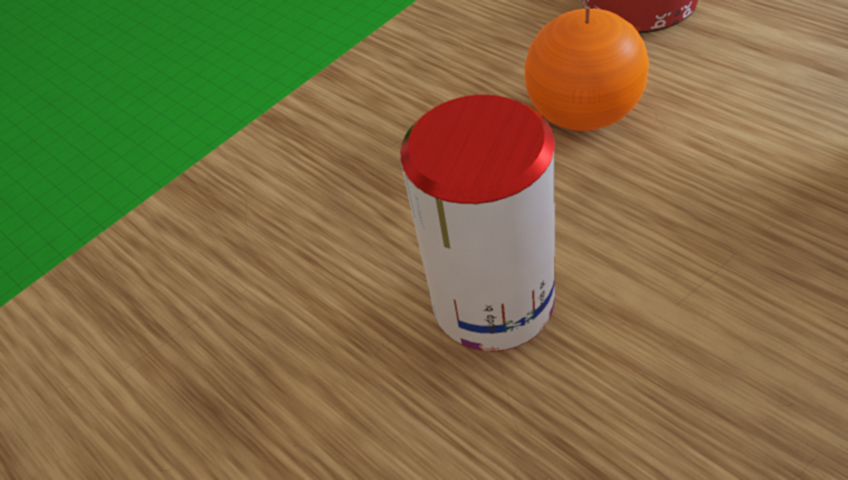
[request] Please estimate how far the spot at pixel (77, 296) lies from the can at (484, 217). Round it.
[reply] Looks like 28 cm.
[request] Along the viewing direction, how far away is the can at (484, 217)? Round it.
[reply] It's 30 cm away.
[request] Which is closer to where the photo was taken from, the spot at pixel (49, 156) or the spot at pixel (632, 87)?
[reply] Pretty sure it's the spot at pixel (632, 87).
